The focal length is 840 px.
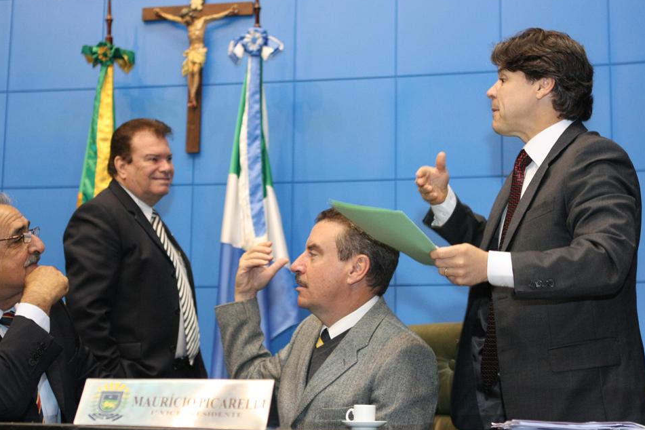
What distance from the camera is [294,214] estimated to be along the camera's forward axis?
4.40 metres

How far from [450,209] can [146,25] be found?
264 centimetres

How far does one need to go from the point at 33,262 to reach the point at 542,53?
1.58 metres

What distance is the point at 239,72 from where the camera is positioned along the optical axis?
4539 mm

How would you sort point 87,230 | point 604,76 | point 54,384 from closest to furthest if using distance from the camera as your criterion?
point 54,384 → point 87,230 → point 604,76

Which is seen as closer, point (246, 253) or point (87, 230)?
point (246, 253)

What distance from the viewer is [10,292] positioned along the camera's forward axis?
2.40m

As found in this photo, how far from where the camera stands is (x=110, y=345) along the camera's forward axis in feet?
10.4

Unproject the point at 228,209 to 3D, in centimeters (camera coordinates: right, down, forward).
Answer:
(-46, -3, 414)

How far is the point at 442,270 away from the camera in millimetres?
1958

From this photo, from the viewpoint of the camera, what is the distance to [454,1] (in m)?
4.35

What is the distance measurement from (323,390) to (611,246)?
800 mm

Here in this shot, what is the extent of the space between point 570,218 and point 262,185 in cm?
228

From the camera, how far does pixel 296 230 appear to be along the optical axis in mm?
4382

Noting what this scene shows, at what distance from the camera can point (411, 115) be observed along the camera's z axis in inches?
171

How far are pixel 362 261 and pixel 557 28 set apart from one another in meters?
2.27

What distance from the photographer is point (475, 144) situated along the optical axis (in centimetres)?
424

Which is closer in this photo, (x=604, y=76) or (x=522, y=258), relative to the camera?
(x=522, y=258)

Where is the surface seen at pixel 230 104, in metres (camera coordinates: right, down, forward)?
(-0.50, -0.59, 4.53)

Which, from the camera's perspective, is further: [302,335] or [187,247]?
[187,247]

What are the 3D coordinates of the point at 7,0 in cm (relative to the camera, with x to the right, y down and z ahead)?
(-182, -124, 484)

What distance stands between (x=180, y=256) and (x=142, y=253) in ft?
0.87

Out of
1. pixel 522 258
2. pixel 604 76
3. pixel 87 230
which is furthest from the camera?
pixel 604 76
